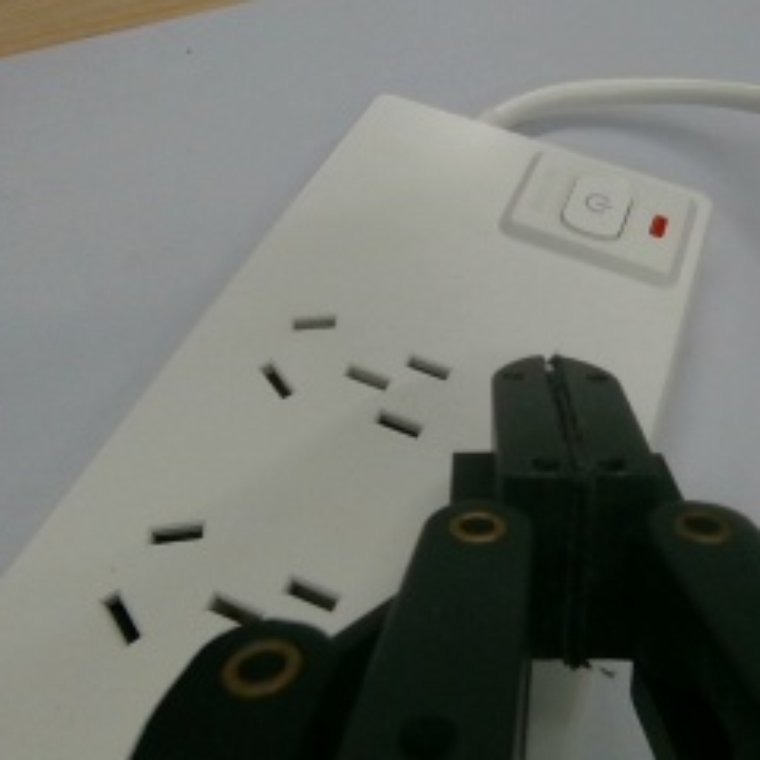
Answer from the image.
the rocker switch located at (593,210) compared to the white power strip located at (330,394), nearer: The white power strip
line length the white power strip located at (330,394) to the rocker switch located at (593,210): 6.8 cm
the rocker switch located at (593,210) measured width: 1.2 cm
